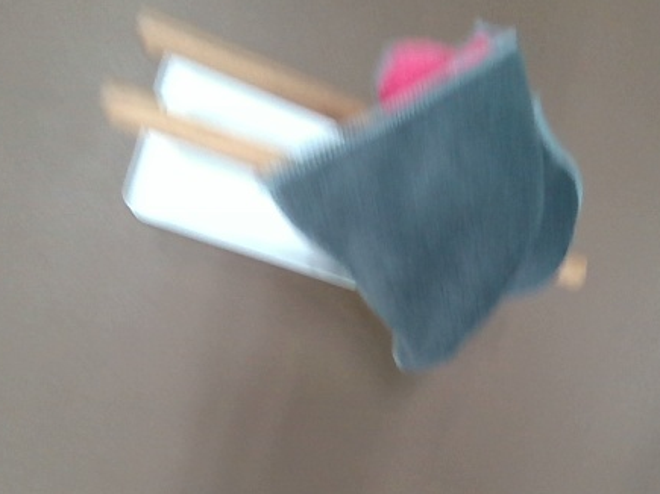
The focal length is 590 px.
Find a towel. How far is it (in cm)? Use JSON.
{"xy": [445, 199], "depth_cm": 25.5}
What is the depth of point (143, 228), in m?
0.362
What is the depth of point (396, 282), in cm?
28.2
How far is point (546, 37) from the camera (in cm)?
41.3
